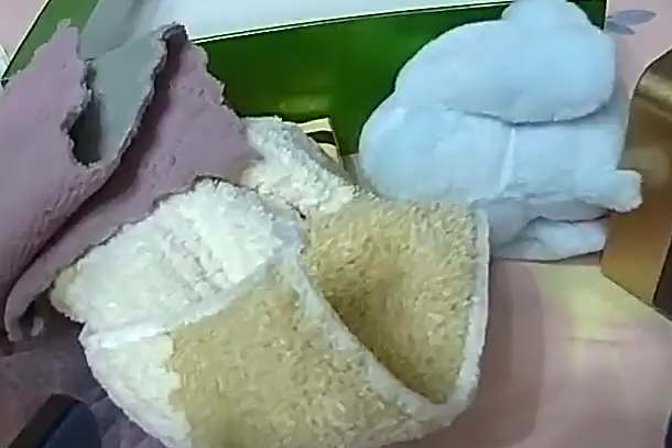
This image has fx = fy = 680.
Is the breadth of the yellow fluffy towel smaller than 7.3 cm?
no
From where the camera stands, is the light blue plush toy or the yellow fluffy towel closer?
the yellow fluffy towel
